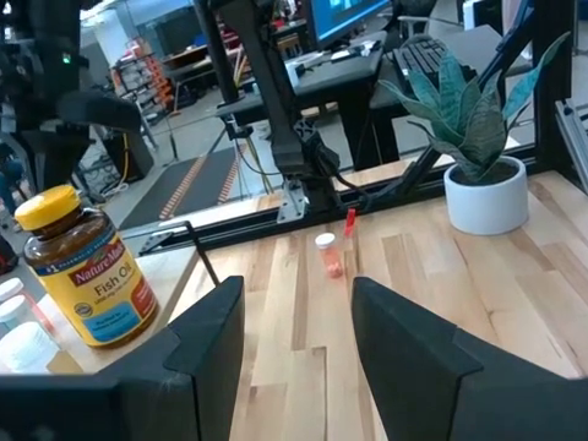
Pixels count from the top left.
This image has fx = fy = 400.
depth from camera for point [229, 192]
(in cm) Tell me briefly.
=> Roughly 324.9 cm.
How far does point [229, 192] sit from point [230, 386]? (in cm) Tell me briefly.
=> Around 321.9 cm, point to point.
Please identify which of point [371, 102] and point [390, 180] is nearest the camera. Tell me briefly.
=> Closer: point [390, 180]
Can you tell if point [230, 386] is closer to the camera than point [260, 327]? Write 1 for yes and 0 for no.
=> 1
